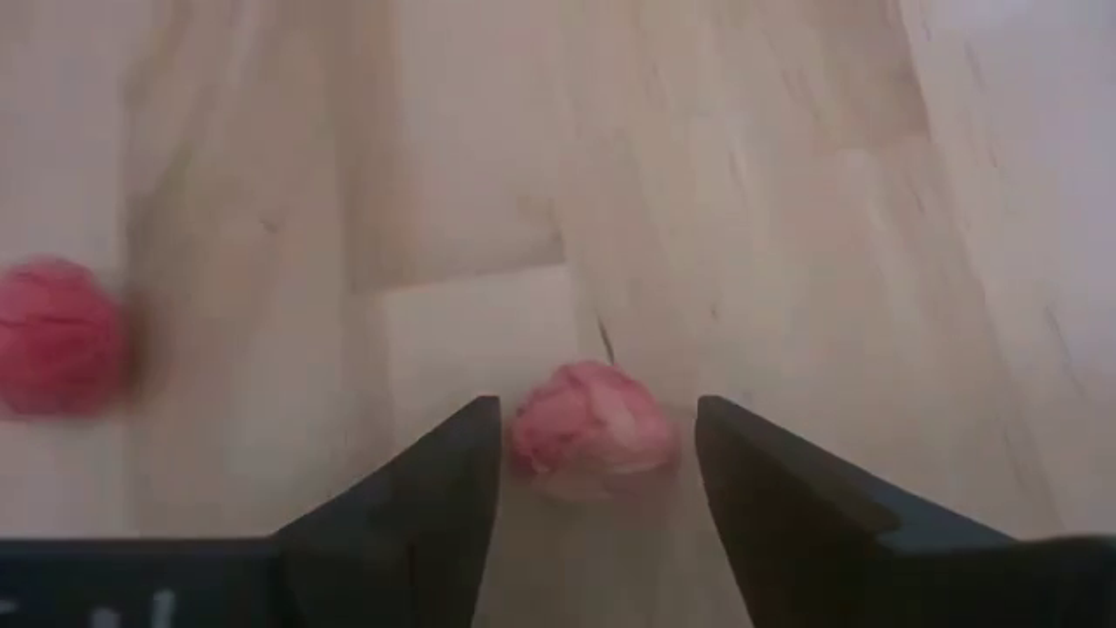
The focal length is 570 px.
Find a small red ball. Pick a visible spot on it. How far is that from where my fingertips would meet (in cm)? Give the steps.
Where the fingertips would meet: pixel (607, 413), depth ≈ 10.9 cm
Small red ball: pixel (63, 330), depth ≈ 10.0 cm
Ahead = object depth − fingertip depth = 10.0 − 10.9 = -0.9 cm
Right of the fingertips ≈ -9.8 cm
Down from the fingertips ≈ -1.6 cm
Total distance = √(ahead² + right² + down²) = √((-0.9)² + (-9.8)² + (-1.6)²) = 10.0 cm
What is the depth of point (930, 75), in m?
0.14
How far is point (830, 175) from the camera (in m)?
0.13
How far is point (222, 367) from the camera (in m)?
0.11
